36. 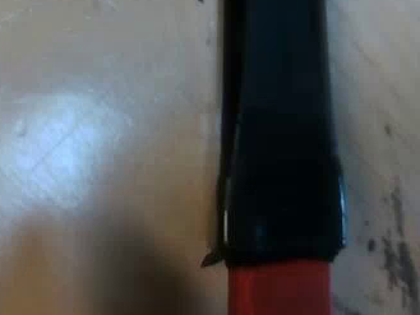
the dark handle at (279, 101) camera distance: 5.9 inches
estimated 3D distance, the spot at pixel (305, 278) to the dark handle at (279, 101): 1.3 inches
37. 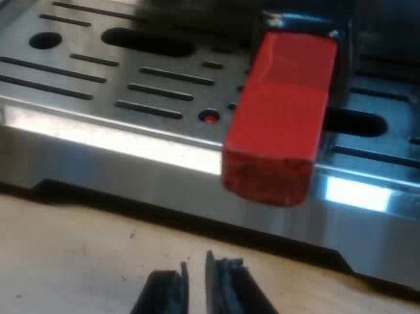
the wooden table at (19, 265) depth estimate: 11.5 inches
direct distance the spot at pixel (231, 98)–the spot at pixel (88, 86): 3.0 inches
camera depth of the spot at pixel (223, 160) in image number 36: 6.0 inches
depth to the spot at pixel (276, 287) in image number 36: 5.8 inches
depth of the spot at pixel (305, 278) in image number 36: 5.9 inches
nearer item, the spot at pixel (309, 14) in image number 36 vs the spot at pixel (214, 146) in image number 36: the spot at pixel (309, 14) in image number 36
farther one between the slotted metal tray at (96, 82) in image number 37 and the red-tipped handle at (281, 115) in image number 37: the slotted metal tray
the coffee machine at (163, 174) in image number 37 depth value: 10.9 inches
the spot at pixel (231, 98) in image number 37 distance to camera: 12.0 inches
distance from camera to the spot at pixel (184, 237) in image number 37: 12.1 inches
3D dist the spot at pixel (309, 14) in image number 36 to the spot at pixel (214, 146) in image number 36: 1.6 inches
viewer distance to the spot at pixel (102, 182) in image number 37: 11.5 inches
